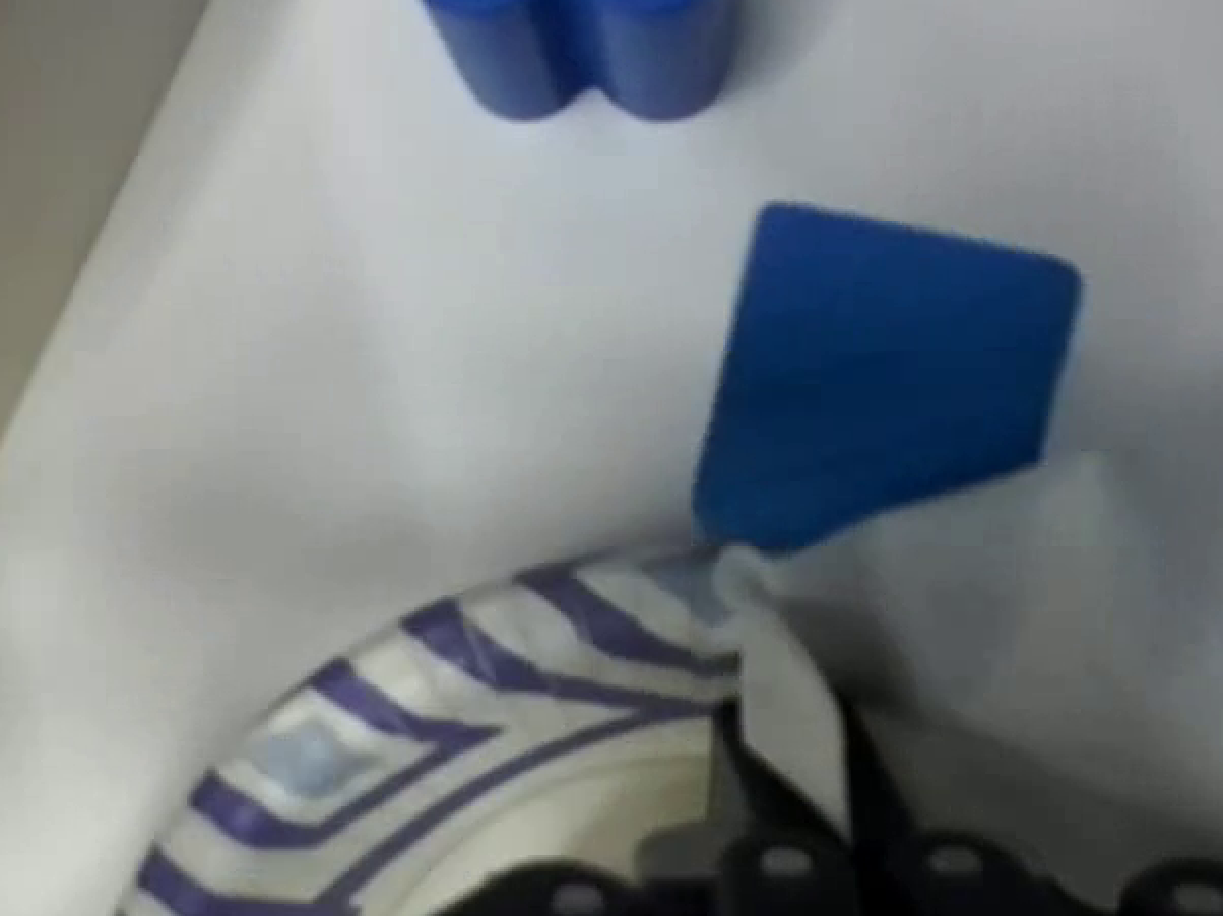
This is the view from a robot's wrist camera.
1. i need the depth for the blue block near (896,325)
140 millimetres.
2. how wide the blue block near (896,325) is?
Somewhere near 32 millimetres.
